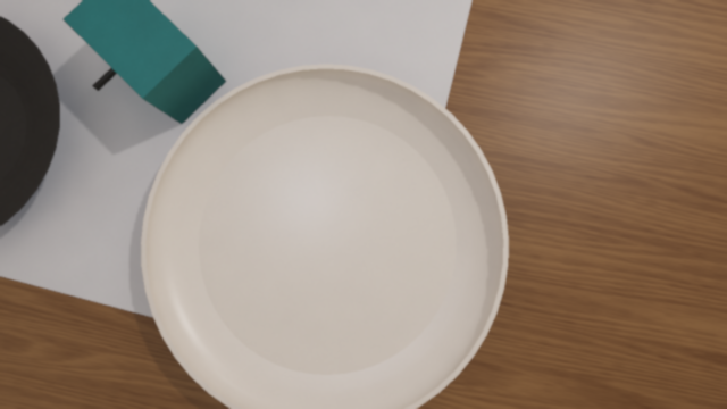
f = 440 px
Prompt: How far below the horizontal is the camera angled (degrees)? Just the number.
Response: 85

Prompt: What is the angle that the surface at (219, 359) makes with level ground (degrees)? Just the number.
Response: 29

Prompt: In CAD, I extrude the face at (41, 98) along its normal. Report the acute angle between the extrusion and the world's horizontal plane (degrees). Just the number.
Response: 60

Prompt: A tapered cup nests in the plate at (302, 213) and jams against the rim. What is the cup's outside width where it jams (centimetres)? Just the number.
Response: 26.4

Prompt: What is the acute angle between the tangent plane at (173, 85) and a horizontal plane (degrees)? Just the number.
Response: 90

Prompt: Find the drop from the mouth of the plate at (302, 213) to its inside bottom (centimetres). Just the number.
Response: 2.4

